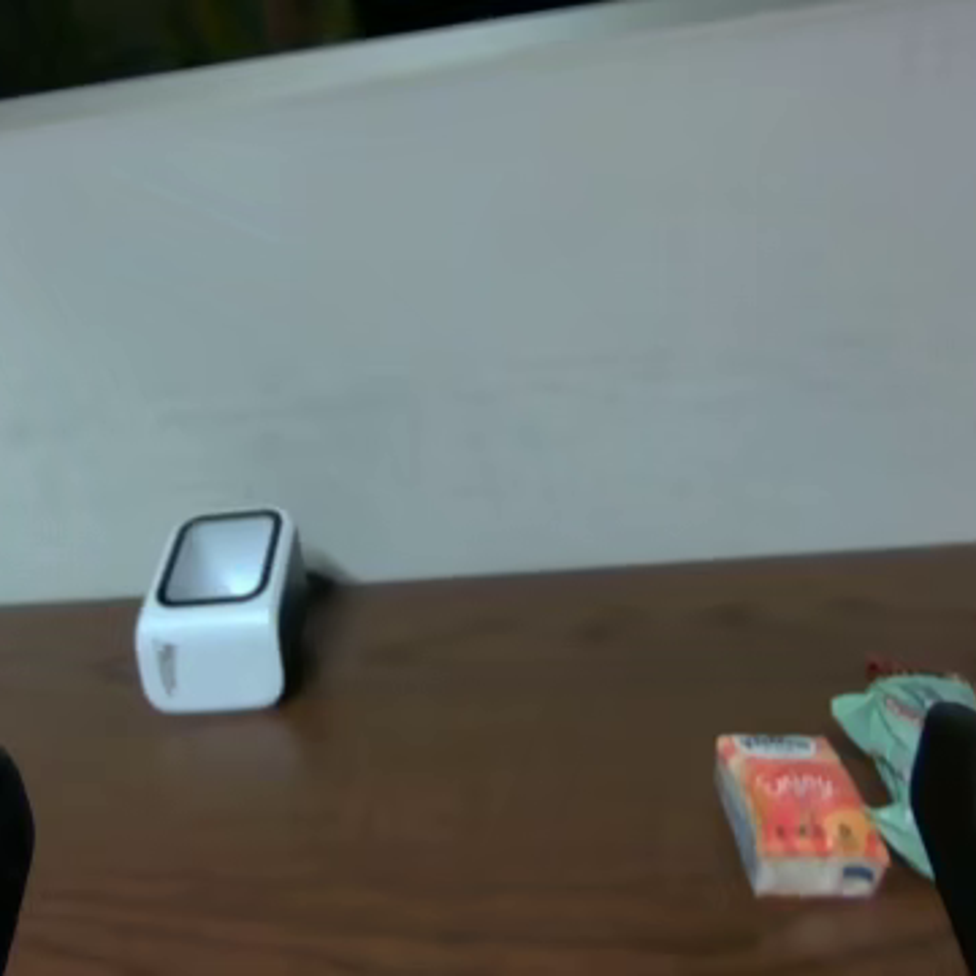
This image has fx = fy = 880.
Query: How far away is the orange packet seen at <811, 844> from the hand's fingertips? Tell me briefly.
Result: Looks like 31.2 centimeters.
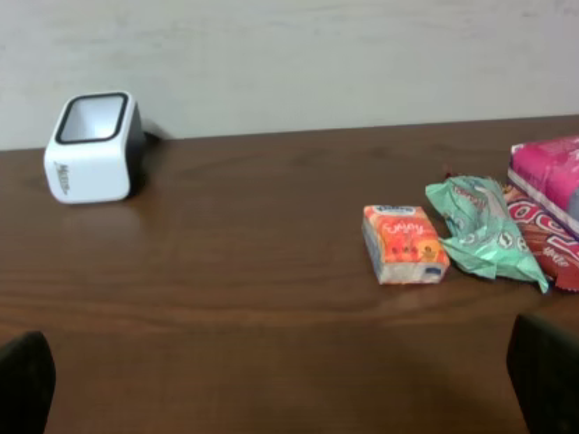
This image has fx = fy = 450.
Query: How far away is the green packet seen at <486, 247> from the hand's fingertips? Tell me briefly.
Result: Looks like 28.8 centimeters.
